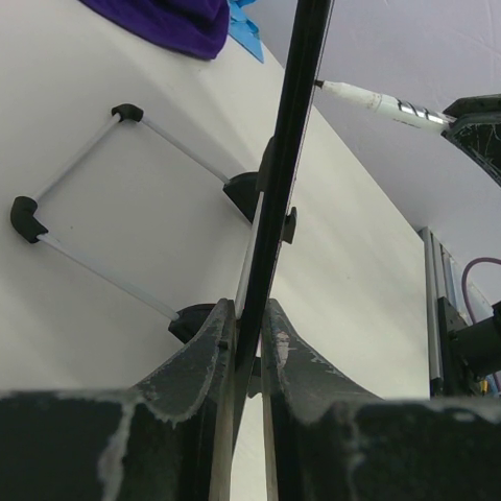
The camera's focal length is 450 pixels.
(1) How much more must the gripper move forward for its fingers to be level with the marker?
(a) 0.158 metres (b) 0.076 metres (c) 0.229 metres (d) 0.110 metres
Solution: (d) 0.110 metres
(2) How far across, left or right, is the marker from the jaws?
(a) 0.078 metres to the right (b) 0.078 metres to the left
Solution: (a) 0.078 metres to the right
